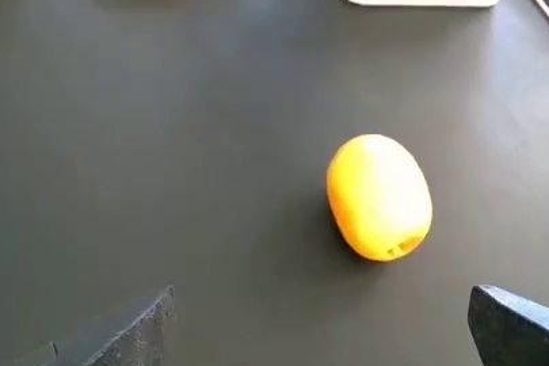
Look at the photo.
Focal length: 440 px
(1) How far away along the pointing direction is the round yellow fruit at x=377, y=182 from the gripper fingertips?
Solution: About 0.146m, forward only.
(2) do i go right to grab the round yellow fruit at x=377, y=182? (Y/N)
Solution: Y
